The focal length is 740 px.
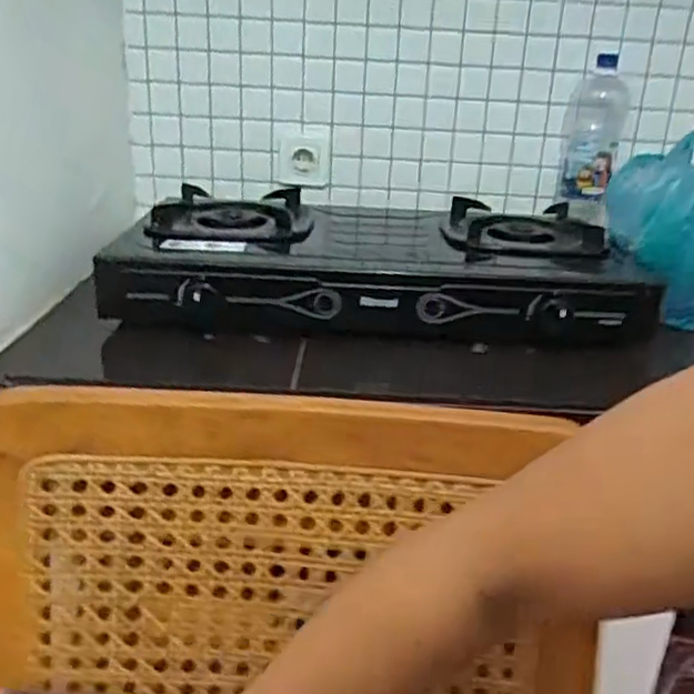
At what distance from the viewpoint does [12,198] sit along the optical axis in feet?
4.590

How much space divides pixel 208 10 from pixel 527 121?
1.798 ft

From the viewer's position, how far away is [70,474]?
419 millimetres

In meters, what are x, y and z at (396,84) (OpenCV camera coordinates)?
(0.083, -0.435, 1.229)

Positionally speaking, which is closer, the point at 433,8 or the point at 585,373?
the point at 585,373

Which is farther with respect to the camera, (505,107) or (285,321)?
(505,107)

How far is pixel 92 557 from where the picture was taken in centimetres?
42.6

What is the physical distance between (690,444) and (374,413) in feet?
0.712

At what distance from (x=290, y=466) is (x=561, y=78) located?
0.965 meters

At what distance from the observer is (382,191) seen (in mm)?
1280

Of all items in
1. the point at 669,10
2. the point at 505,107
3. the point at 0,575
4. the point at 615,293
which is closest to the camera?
the point at 0,575

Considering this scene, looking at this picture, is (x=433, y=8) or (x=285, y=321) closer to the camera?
(x=285, y=321)

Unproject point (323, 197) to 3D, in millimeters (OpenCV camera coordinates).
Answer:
(-41, -263, 1299)

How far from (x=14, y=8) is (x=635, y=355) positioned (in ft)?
3.804

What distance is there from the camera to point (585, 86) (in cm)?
115.0

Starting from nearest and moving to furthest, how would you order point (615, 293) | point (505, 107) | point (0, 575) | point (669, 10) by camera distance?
point (0, 575) → point (615, 293) → point (669, 10) → point (505, 107)

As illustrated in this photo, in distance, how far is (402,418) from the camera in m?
0.419

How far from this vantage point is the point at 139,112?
1.289 meters

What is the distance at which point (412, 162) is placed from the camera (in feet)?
4.125

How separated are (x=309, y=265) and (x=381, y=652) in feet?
1.903

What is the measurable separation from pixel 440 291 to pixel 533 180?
19.29 inches

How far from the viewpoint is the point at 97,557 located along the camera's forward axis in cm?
42.6

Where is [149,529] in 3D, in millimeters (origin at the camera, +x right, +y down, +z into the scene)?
(-115, 106, 427)
